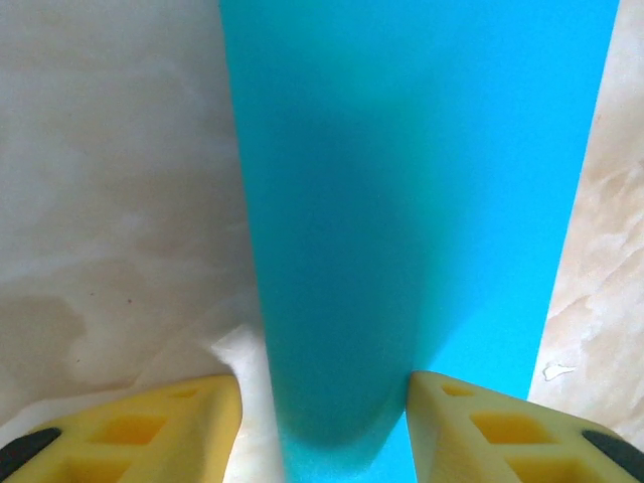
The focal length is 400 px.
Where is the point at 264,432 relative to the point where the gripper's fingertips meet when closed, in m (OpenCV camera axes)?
(-0.014, 0.013, 0.006)

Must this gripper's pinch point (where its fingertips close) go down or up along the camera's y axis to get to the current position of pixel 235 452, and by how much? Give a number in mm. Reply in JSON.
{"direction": "down", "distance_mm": 18}

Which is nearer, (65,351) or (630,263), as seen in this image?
(65,351)

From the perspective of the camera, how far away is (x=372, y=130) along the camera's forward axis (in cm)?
7.6

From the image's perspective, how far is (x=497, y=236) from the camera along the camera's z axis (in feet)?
0.327

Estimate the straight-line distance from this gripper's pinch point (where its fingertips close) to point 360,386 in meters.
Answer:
0.014

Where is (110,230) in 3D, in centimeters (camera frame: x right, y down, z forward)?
(-3.5, -0.2, 6.7)

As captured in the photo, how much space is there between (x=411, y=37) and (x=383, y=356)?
0.072 meters

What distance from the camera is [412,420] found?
0.092 meters

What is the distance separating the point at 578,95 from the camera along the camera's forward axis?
92mm

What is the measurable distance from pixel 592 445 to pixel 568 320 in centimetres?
7.9

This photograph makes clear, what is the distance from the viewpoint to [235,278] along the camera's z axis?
0.079 metres

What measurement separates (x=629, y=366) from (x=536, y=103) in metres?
0.131

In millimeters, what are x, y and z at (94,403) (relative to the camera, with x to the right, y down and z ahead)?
(-45, 32, 79)

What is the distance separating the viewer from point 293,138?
7.2 centimetres

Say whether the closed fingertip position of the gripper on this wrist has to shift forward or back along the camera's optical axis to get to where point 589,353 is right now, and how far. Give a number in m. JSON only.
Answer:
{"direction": "forward", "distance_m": 0.048}

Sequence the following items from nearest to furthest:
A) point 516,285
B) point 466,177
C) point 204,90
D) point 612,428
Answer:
1. point 204,90
2. point 466,177
3. point 516,285
4. point 612,428

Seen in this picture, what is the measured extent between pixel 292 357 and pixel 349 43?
66 millimetres

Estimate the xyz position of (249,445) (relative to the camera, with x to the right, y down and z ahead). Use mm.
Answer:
(-17, 51, 99)

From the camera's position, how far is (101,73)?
0.190 feet

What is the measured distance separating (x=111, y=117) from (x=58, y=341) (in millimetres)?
42

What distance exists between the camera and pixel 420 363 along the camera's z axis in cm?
10.7

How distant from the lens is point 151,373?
81mm

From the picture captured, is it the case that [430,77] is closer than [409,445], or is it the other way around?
[430,77]

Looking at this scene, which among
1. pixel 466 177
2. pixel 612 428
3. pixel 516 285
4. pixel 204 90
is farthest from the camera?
pixel 612 428

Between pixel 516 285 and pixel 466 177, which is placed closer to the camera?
pixel 466 177
